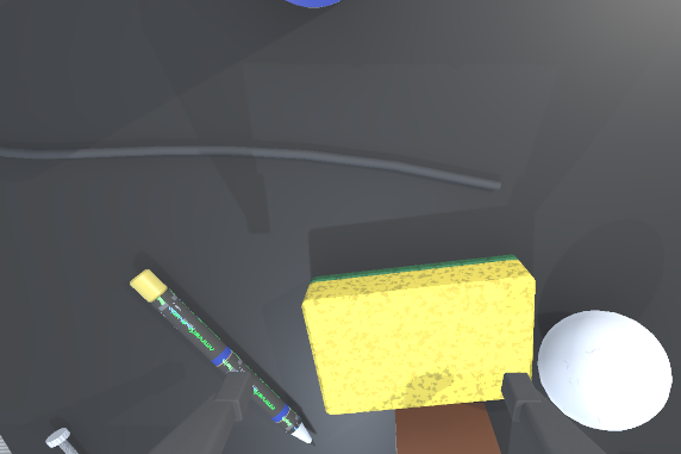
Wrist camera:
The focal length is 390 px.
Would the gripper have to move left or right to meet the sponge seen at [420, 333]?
right
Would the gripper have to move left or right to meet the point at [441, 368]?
right
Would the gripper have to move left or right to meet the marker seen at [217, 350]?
left
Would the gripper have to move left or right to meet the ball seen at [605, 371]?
right
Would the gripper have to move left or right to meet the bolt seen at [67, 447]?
left
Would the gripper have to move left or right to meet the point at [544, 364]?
right
